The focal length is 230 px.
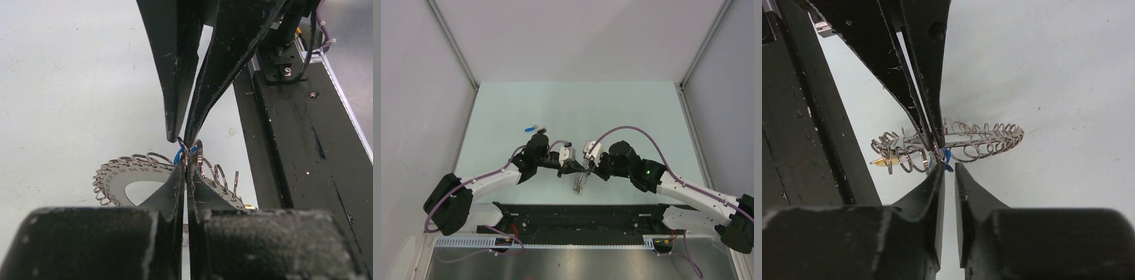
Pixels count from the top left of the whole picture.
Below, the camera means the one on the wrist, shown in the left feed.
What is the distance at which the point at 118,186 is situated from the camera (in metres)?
0.214

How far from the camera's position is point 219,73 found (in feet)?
0.350

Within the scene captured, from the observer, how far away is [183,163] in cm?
14.6

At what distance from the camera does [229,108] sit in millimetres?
354

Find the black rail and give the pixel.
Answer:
(292, 146)

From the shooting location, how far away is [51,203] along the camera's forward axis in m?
0.293

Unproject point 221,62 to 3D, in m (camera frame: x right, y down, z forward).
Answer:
(0.015, -0.036, 0.102)

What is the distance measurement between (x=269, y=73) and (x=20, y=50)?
17.90 inches

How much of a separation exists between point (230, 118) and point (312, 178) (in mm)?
139

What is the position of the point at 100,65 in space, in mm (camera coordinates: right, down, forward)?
(-155, -134, 400)

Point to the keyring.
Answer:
[124,181]

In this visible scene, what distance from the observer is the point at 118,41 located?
0.427 metres

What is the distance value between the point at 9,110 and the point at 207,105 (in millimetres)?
382

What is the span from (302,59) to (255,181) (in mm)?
241

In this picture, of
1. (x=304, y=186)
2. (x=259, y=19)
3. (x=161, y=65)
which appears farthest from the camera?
(x=304, y=186)

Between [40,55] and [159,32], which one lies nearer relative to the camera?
[159,32]

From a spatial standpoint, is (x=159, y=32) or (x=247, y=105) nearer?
(x=159, y=32)

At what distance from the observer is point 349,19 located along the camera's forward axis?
43.7 cm

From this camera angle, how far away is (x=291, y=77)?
0.367m
